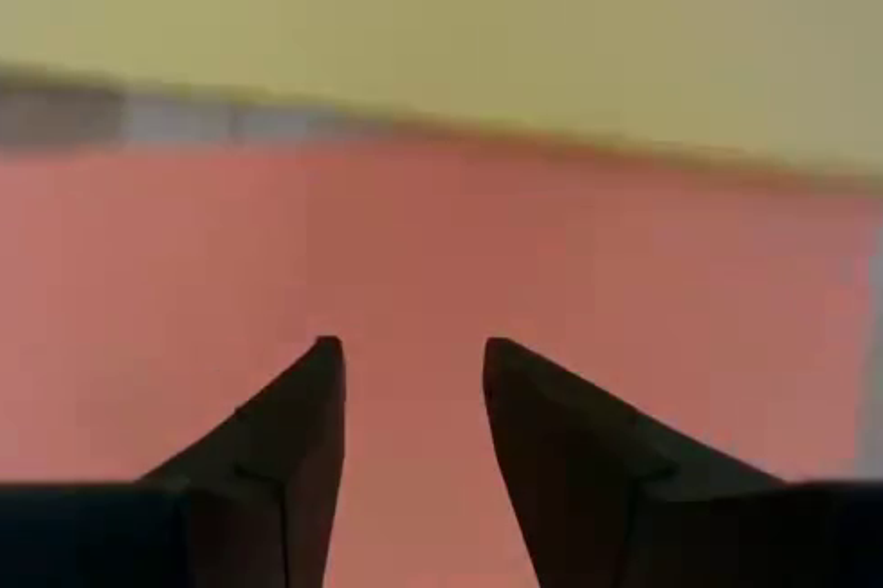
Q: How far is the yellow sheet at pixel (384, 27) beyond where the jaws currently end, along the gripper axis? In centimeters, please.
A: 4.3 centimeters.
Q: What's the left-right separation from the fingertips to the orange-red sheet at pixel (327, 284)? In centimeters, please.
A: Left by 2.0 centimeters.
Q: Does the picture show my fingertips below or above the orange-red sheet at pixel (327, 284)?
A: Below.
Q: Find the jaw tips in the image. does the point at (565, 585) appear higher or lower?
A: Lower.
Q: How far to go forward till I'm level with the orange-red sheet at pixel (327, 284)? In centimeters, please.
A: 3.3 centimeters.
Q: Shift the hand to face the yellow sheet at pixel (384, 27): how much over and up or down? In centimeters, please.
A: Left by 0.7 centimeters; up by 6.1 centimeters.
